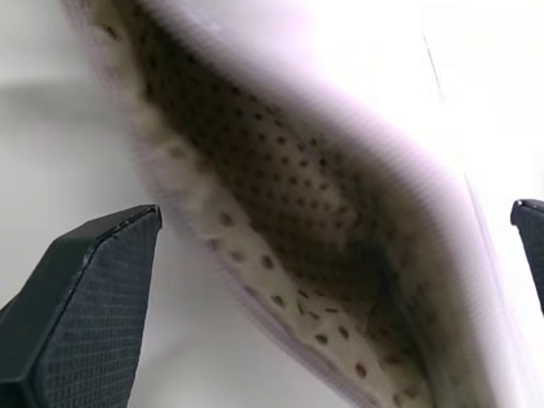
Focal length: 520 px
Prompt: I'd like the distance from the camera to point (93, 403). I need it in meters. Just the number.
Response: 0.070

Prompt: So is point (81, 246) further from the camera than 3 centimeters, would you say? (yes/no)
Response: yes

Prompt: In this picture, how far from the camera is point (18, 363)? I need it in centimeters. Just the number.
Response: 5.8

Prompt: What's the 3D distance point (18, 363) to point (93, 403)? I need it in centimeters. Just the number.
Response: 1.5

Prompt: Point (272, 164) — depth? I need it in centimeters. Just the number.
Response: 14.0

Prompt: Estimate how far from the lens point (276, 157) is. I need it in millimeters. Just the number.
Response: 140

